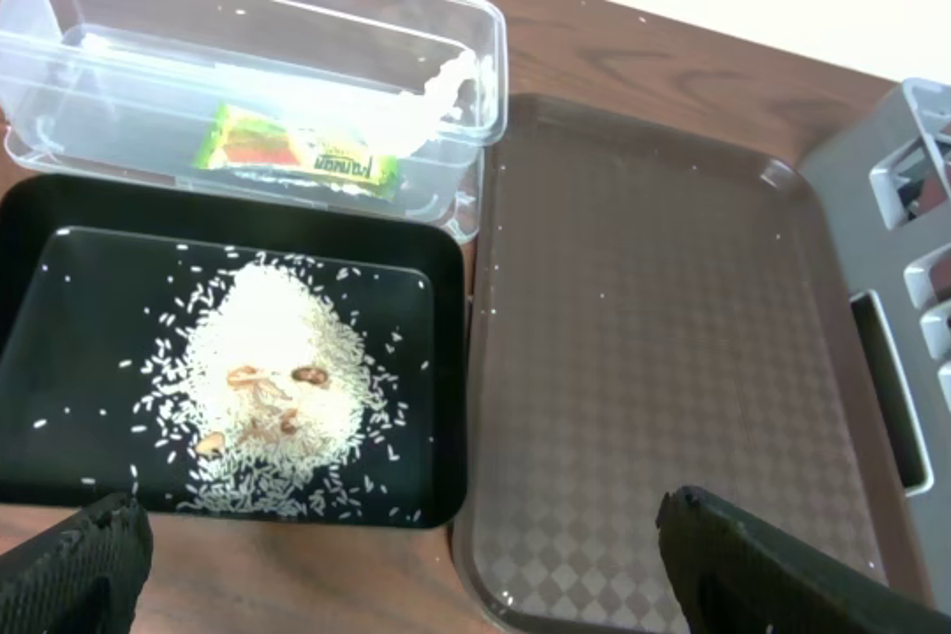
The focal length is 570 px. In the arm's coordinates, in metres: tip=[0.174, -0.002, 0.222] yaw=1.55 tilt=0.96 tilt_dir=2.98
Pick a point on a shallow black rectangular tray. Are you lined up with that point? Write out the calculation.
Shallow black rectangular tray: pixel (81, 263)
Going straight down, the gripper lands at: (306, 590)
Offset right in the image: about -0.155 m
Offset up in the image: about 0.181 m
Image right, in the arm's axes = (cos(yaw), sin(yaw)) = (cos(1.55), sin(1.55)) = (0.021, 1.000)
Image up, in the arm's axes = (-sin(yaw), cos(yaw)) = (-1.000, 0.021)
Move = offset right * image right + offset up * image up = -0.155 * (0.021, 1.000) + 0.181 * (-1.000, 0.021) = (-0.184, -0.151) m
Goal = tip + move = (0.174, -0.002) + (-0.184, -0.151) = (-0.010, -0.153) m
Distance to move = sqrt((-0.184)^2 + (-0.151)^2) = 0.238 m
Lined up (within 0.02 m)? 0.238 >= 0.02, so no
